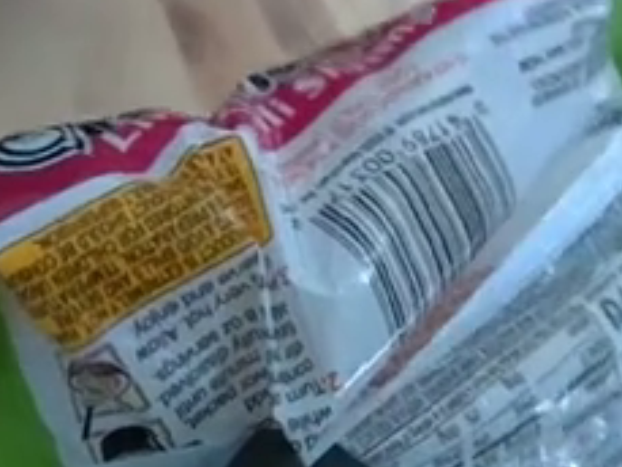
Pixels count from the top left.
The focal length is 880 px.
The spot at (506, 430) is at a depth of 13 centimeters.
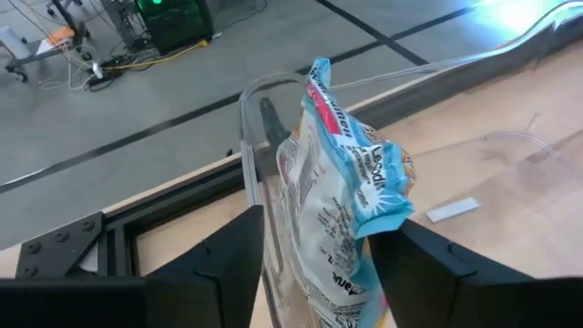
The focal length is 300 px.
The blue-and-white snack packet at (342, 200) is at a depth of 9 centimeters.
